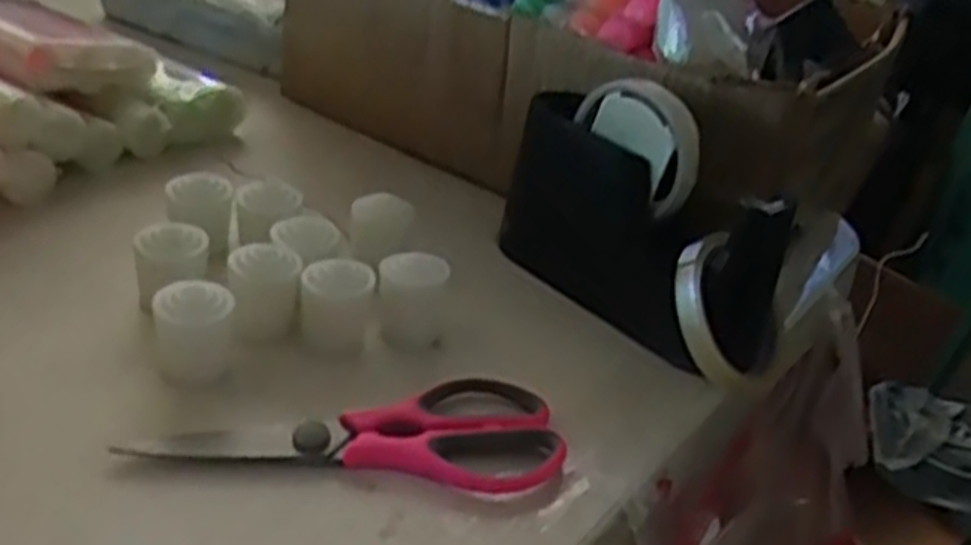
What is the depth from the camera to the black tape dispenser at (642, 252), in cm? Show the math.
Edges: (522, 132), (808, 317)
Actual size across the line of sight ≈ 19.8 cm
Size in the image = √((808 - 522)² + (317 - 132)²) = 341 px
Focal length ≈ 1010 px
Distance from the camera = focal length × actual size / size in the image = 1010 × 19.8 / 341 = 58.6 cm
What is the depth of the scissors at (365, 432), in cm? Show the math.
Edges: (111, 446), (518, 495)
Actual size across the line of sight ≈ 20.1 cm
Size in the image = √((518 - 111)² + (495 - 446)²) = 410 px
Distance from the camera = focal length × actual size / size in the image = 1010 × 20.1 / 410 = 49.5 cm
